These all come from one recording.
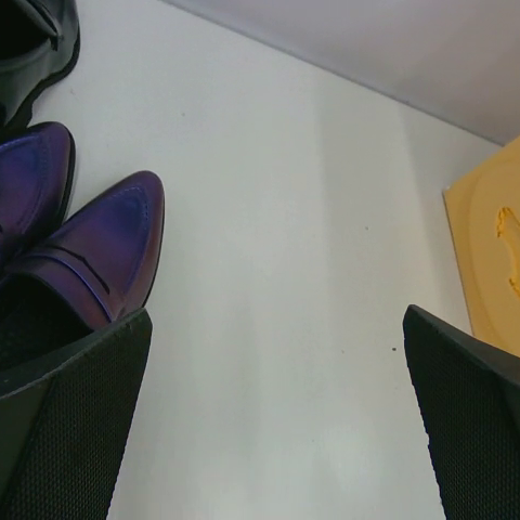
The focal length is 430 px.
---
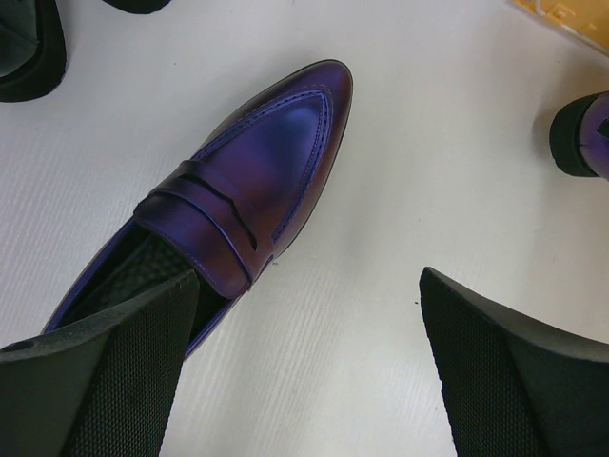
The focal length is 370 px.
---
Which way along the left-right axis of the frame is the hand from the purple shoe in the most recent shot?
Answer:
Left
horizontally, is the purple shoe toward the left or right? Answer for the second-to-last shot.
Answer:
Left
